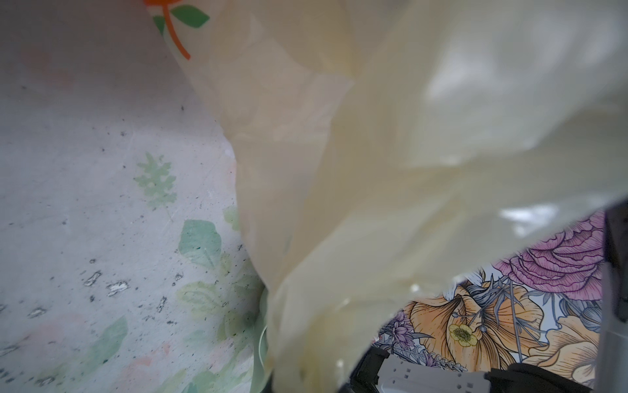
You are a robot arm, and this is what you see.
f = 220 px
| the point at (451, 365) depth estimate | 0.653 meters |
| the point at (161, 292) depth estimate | 0.170 meters |
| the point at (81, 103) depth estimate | 0.110 meters |
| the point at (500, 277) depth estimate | 0.586 meters |
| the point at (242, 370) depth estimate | 0.279 meters |
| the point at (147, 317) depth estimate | 0.167 meters |
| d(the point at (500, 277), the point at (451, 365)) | 0.290 meters |
